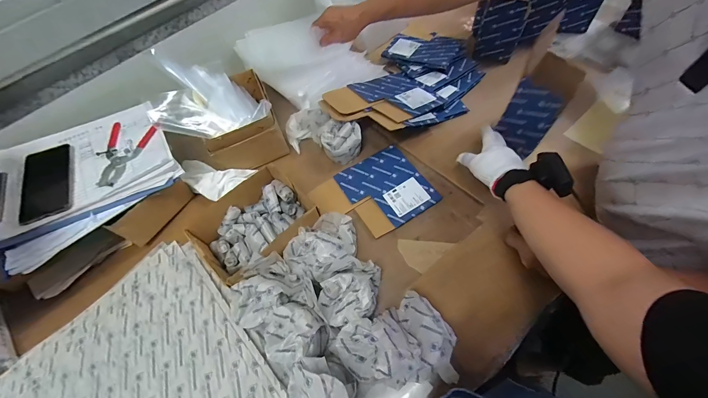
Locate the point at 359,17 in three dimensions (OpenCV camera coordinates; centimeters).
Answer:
(1.1, -39.0, 64.5)

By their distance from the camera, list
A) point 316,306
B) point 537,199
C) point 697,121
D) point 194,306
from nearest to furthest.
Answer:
point 697,121
point 537,199
point 316,306
point 194,306

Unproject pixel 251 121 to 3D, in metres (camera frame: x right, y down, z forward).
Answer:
(-0.215, -0.164, 0.632)

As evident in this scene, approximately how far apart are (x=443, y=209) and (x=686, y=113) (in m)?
0.34

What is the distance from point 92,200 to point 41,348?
0.28 meters

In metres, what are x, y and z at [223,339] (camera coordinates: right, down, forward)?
(-0.219, 0.236, 0.502)

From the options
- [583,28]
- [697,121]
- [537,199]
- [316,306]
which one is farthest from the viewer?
[583,28]

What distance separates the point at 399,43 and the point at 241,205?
1.907 feet

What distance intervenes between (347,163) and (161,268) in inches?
16.83

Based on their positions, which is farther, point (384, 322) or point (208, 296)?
point (208, 296)

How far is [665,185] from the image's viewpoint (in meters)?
0.35

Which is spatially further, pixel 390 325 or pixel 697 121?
pixel 390 325

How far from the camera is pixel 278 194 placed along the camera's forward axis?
58.7 cm

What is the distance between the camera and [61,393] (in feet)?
1.62

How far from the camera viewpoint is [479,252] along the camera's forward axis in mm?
534

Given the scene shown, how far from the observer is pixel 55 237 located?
1.688 feet

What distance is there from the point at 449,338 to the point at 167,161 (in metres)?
0.59

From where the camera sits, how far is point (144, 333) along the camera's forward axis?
1.713 ft

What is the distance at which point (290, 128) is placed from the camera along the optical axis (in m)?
0.70

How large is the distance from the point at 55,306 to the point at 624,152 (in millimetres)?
1035

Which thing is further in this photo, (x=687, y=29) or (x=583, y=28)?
(x=583, y=28)

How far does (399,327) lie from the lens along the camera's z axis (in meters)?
0.46

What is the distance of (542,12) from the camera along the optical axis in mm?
763
